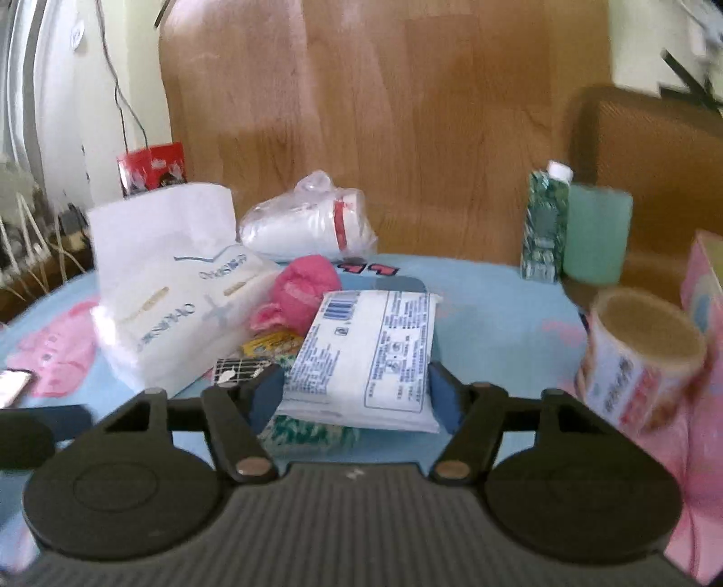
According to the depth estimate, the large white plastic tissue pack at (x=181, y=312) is 21 cm from the camera.
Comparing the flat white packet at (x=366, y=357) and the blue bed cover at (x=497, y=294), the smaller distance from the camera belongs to the flat white packet.
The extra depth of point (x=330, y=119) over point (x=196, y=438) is 27 cm.
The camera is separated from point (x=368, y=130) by 41 cm.
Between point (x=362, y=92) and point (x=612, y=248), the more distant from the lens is point (x=362, y=92).
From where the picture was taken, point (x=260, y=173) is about 51 cm away.
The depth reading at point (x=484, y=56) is 30 cm.
